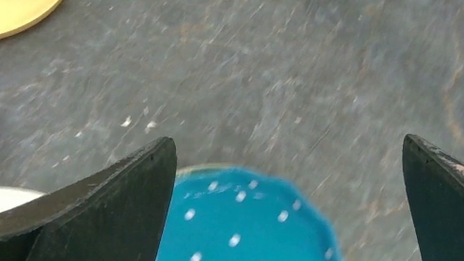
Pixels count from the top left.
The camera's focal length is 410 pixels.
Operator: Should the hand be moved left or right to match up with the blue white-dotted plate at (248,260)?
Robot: Left.
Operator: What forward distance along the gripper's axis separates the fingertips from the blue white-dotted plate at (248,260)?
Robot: 32 millimetres.
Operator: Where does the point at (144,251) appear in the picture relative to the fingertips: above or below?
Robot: Below.
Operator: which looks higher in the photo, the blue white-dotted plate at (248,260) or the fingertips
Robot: The fingertips.
